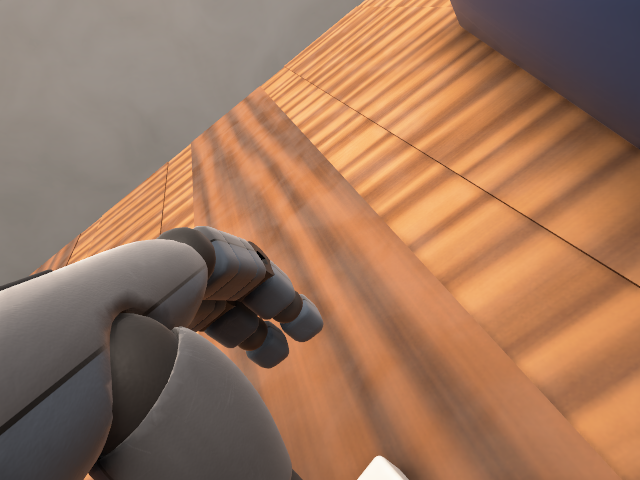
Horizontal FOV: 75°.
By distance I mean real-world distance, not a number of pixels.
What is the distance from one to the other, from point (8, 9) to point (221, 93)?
105.4 cm

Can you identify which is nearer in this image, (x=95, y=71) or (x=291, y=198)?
(x=291, y=198)

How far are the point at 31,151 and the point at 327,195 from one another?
101.04 inches

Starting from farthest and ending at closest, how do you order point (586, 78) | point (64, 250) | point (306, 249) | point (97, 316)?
point (64, 250) → point (306, 249) → point (586, 78) → point (97, 316)

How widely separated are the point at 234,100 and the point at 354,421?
2.51 meters

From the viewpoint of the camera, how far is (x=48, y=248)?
260.3 centimetres

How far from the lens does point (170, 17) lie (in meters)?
2.20

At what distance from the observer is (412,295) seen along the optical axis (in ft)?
0.81

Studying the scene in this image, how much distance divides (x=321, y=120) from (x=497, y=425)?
1.385 ft

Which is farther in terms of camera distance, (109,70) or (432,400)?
(109,70)

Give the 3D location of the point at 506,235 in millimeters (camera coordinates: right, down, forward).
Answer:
(107, -3, 239)

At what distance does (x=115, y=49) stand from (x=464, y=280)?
2.51 metres

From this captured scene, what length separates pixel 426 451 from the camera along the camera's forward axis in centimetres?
18.3

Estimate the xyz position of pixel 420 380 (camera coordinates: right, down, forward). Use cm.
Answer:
(5.0, 7.0, 20.8)

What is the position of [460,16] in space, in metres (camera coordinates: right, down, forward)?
(0.147, -0.233, 0.434)

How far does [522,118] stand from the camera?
0.975 ft

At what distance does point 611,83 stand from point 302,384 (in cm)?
23.3

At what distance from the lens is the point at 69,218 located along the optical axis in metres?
2.55

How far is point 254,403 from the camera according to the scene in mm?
76

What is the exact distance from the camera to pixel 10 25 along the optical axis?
6.688 feet

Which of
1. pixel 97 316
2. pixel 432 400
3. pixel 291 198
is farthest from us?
pixel 291 198

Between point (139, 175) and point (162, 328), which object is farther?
point (139, 175)

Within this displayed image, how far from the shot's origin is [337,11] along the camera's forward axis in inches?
94.81
